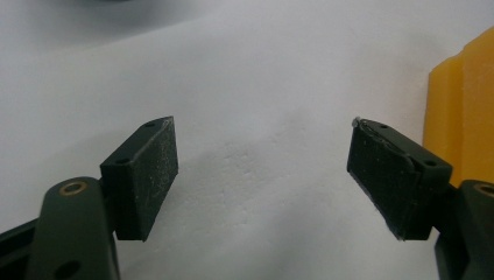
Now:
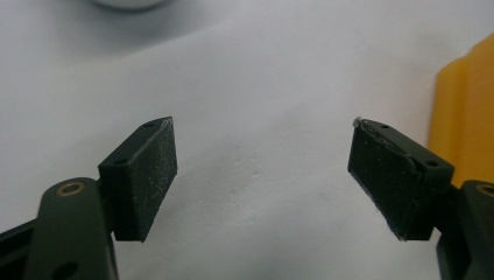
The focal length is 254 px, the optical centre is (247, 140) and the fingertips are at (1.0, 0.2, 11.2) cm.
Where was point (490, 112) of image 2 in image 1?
[489, 108]
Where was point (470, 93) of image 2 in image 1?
[466, 90]
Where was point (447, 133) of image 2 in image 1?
[445, 131]
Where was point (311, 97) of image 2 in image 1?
[305, 93]
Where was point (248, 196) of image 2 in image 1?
[240, 196]
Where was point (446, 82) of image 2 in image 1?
[440, 80]
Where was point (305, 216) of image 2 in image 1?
[302, 217]
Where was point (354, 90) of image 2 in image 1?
[349, 87]
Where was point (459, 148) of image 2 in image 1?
[458, 147]
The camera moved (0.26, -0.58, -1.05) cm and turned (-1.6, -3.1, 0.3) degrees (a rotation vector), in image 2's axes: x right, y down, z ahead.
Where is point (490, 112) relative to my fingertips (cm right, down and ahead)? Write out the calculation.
Same point in image 1: (489, 108)
Lens distortion: small
With the camera's turn undone = (489, 108) rotated by (1.6, 3.1, -0.3) degrees = (518, 97)
Shift in x = 518 - 490 = 28 px
Pixels from centre = 518 - 247 = 271 px
Depth = (focal length * move right - pixels from centre * move ahead) / shift = (254 * 0.26 - 271 * (-1.05)) / 28 = (66.04 - (-284.55)) / 28 = 350.59 / 28 = 12.5 cm
Right of the camera = (x - centre x) * depth / focal length = (490 - 247) * 12.5 / 254 = 12.0 cm
Down from the camera = (y - centre y) * depth / focal length = (112 - 140) * 12.5 / 254 = -1.4 cm
Offset = (right, down, depth) - fingertips = (12.0, -1.4, 12.5) - (1.0, 0.2, 11.2) = (11.0, -1.6, 1.3) cm
Would closing now pinch that exact spot? no
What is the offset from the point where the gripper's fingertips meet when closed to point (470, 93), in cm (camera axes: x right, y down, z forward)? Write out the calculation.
Same point in image 1: (466, 90)
Lens distortion: small
With the camera's turn undone = (466, 90) rotated by (1.6, 3.1, -0.3) degrees = (492, 79)
Shift in x = 492 - 470 = 22 px
Pixels from centre = 492 - 247 = 245 px
Depth = (focal length * move right - pixels from centre * move ahead) / shift = (254 * 0.26 - 245 * (-1.05)) / 22 = (66.04 - (-257.25)) / 22 = 323.29 / 22 = 14.7 cm
Right of the camera ≈ 13.1 cm
Down from the camera ≈ -2.7 cm
Offset = (right, down, depth) - fingertips = (13.1, -2.7, 14.7) - (1.0, 0.2, 11.2) = (12.1, -2.9, 3.5) cm
Would closing now pinch that exact spot? no
